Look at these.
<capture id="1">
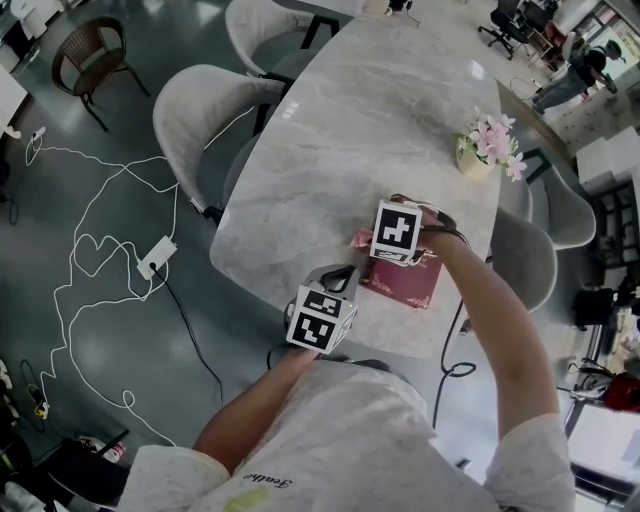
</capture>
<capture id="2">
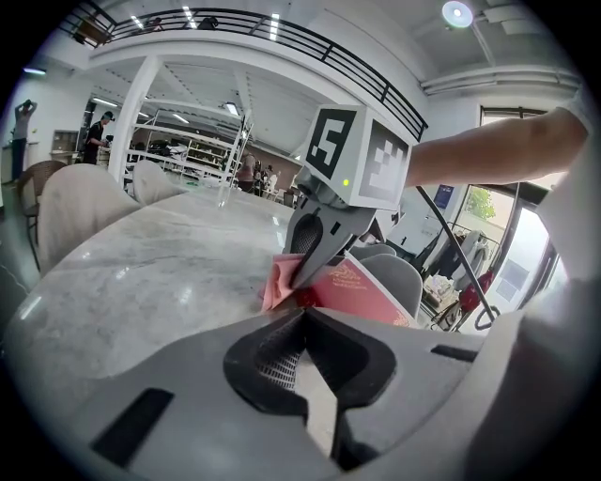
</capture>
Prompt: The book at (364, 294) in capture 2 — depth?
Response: 8.3 inches

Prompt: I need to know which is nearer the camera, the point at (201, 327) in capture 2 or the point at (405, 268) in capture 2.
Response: the point at (201, 327) in capture 2

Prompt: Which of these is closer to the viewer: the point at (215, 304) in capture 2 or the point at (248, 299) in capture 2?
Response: the point at (215, 304) in capture 2

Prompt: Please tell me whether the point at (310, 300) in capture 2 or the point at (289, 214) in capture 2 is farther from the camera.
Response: the point at (289, 214) in capture 2

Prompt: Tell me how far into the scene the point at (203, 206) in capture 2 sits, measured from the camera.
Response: 15.6 inches

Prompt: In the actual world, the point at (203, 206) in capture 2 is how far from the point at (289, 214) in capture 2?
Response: 19.3 inches

